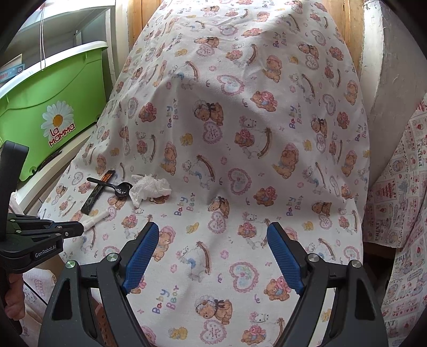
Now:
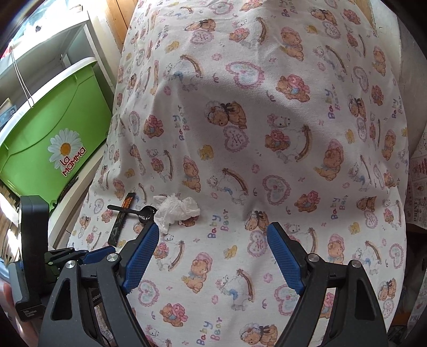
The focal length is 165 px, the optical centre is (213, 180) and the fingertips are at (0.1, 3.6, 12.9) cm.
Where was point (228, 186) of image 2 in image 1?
[199, 171]
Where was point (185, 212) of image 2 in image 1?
[158, 190]
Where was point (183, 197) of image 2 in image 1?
[158, 177]
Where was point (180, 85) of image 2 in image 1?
[179, 83]
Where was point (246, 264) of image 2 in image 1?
[205, 237]
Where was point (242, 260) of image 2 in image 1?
[202, 234]
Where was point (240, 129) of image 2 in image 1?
[217, 125]
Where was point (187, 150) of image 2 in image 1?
[171, 137]
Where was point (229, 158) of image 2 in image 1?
[204, 148]
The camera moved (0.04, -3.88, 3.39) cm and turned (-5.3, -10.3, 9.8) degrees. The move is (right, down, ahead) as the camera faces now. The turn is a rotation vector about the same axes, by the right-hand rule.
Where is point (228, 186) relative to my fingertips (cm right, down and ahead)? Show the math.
Same point in image 1: (199, 171)
Lens distortion: small
With the camera's turn undone = (199, 171) rotated by (5.3, 10.3, -9.8) degrees = (226, 156)
Disparity in y = 156 − 186 = -30 px
Pixels from centre = 156 − 180 = -24 px
Depth = (focal length × move down − pixels from centre × move ahead) ÷ disparity = (165 × (-3.88) − (-24) × 3.39) ÷ (-30) = (-640.2 − (-81.36)) ÷ (-30) = -558.84 ÷ (-30) = 18.6 cm
Right of the camera ≈ 1.8 cm
Down from the camera ≈ 0.8 cm
From the fingertips = (right, down, depth) − fingertips = (1.8, 0.8, 18.6) − (0.1, 3.6, 12.9) = (1.7, -2.8, 5.7) cm
Between the fingers? no
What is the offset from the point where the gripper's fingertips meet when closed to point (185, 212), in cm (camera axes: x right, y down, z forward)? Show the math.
Same point in image 1: (158, 190)
Lens distortion: small
With the camera's turn undone = (158, 190) rotated by (5.3, 10.3, -9.8) degrees = (191, 181)
Disparity in y = 181 − 212 = -31 px
Pixels from centre = 181 − 180 = 1 px
Depth = (focal length × move down − pixels from centre × move ahead) ÷ disparity = (165 × (-3.88) − 1 × 3.39) ÷ (-31) = (-640.2 − 3.39) ÷ (-31) = -643.59 ÷ (-31) = 20.8 cm
Right of the camera ≈ -3.6 cm
Down from the camera ≈ 4.2 cm
From the fingertips = (right, down, depth) − fingertips = (-3.6, 4.2, 20.8) − (0.1, 3.6, 12.9) = (-3.7, 0.6, 7.9) cm
Between the fingers? no
